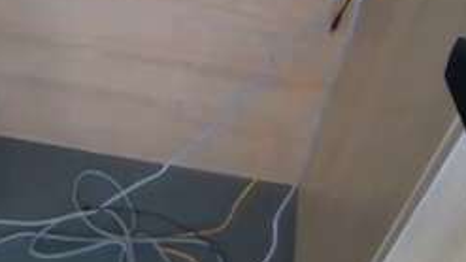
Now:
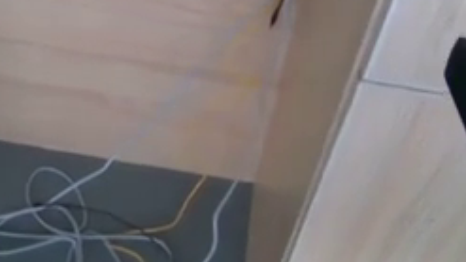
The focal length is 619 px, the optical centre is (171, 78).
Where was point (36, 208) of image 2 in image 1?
[86, 211]
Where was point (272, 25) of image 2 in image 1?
[333, 31]
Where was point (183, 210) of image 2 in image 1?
[232, 214]
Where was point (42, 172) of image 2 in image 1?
[88, 175]
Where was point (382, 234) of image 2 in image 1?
out of view
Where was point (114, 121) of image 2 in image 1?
[164, 125]
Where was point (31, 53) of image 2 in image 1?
[86, 57]
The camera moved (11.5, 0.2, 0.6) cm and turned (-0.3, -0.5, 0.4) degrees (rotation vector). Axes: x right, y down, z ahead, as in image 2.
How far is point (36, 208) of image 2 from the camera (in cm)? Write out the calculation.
In image 1: (86, 211)
Lens distortion: small
Without the rotation = (86, 211) rotated by (0.3, 0.5, -0.4) degrees = (93, 208)
Disparity in x = 93 - 36 = 57 px
Pixels from centre = 93 - 171 = -78 px
Depth = (focal length * move right - pixels from centre * move ahead) / disparity = (619 * 11.5 - (-78) * 0.6) / 57 = (7118.5 - (-46.8)) / 57 = 7165.3 / 57 = 125.7 cm
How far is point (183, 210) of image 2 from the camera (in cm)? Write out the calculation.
In image 1: (232, 214)
Lens distortion: small
Without the rotation = (232, 214) rotated by (0.3, 0.5, -0.4) degrees = (238, 210)
Disparity in x = 238 - 183 = 55 px
Pixels from centre = 238 - 171 = 67 px
Depth = (focal length * move right - pixels from centre * move ahead) / disparity = (619 * 11.5 - 67 * 0.6) / 55 = (7118.5 - 40.2) / 55 = 7078.3 / 55 = 128.7 cm
